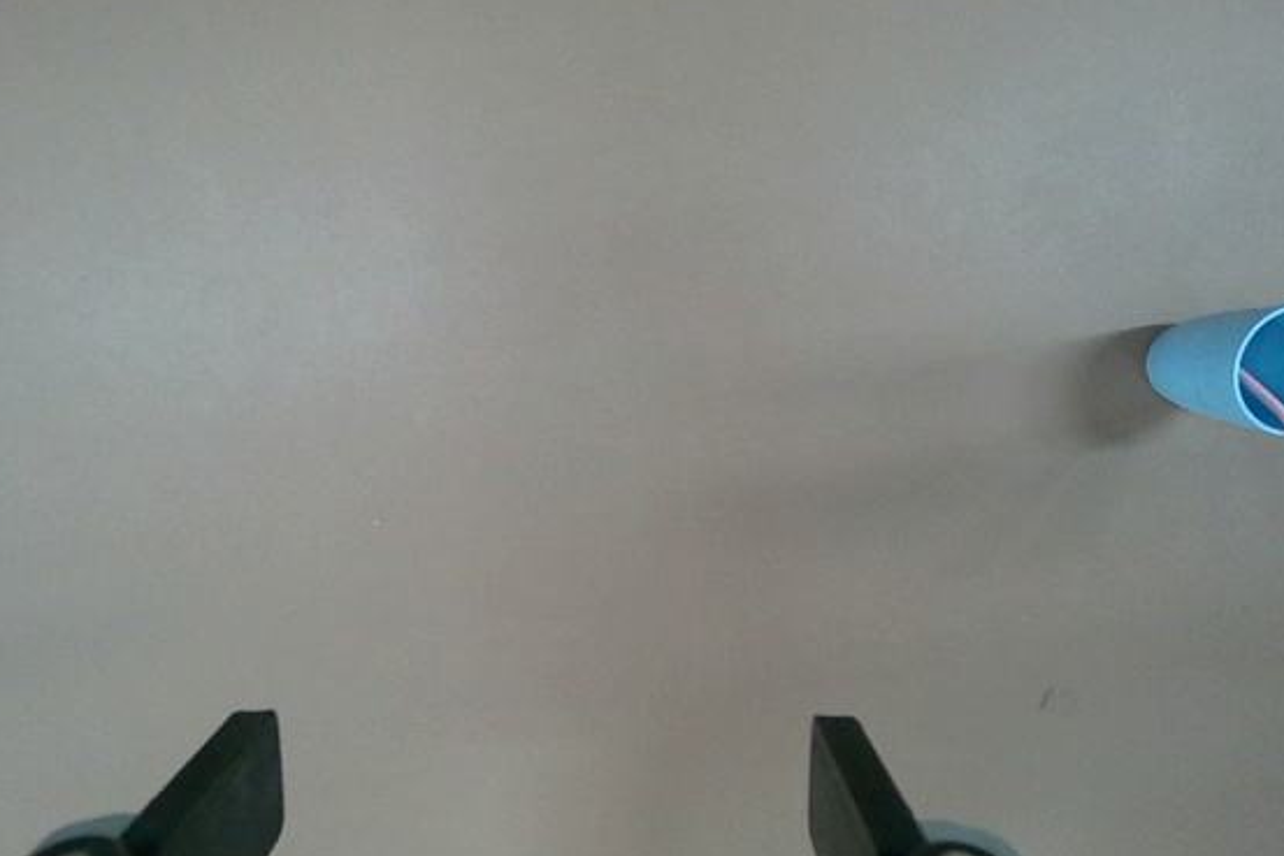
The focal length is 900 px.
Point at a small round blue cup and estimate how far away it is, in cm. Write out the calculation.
Location: (1282, 344)
Opposite edges: (1242, 312), (1242, 425)
Apparent size = 425 - 312 = 113 px
Real size ≈ 7.0 cm
Distance from the camera = focal length × real size / apparent size = 900 × 7.0 / 113 = 55.8 cm
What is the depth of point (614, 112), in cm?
59.4
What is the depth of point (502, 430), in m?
0.618
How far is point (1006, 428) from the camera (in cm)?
62.6
